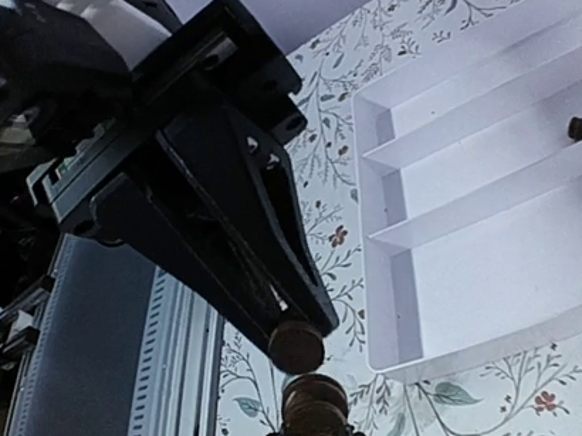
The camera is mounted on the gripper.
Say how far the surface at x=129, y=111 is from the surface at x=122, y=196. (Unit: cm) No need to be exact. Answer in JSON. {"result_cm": 3}
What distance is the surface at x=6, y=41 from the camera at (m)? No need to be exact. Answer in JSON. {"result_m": 0.07}
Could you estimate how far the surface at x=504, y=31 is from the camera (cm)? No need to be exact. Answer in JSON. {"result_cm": 36}
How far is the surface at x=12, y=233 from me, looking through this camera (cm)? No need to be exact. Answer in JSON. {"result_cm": 311}
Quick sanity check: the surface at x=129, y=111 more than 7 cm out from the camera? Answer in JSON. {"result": true}
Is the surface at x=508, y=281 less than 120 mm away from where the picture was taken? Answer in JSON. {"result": false}
